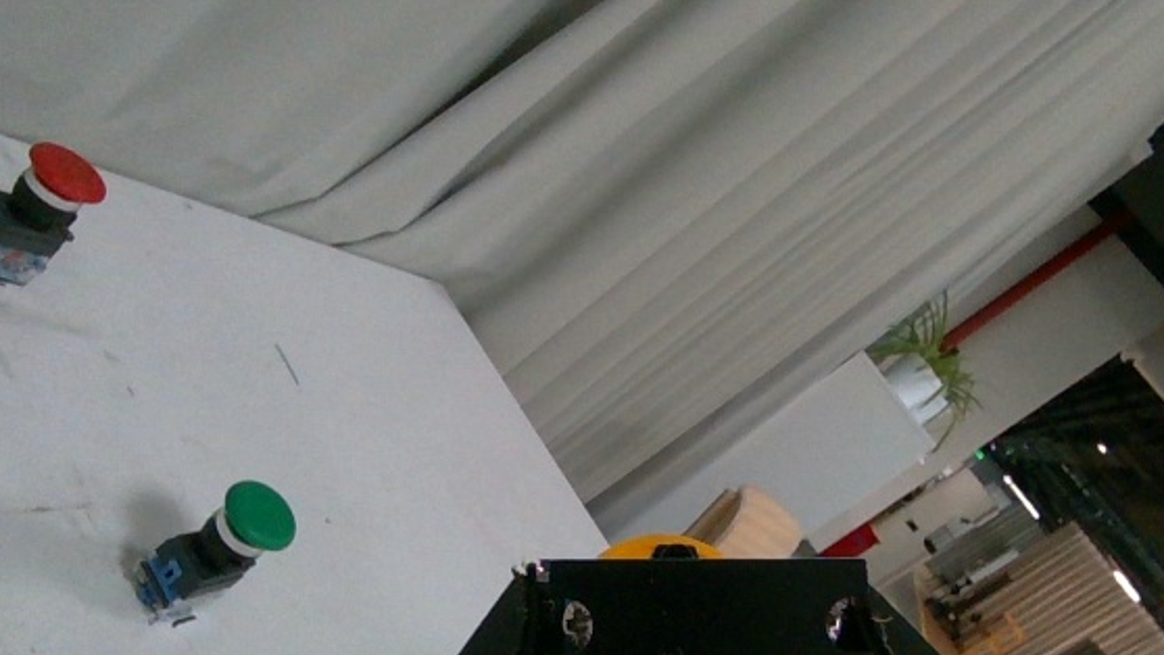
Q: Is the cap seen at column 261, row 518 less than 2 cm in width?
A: no
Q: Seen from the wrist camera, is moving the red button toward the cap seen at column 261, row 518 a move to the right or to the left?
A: right
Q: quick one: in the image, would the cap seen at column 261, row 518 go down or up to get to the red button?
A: up
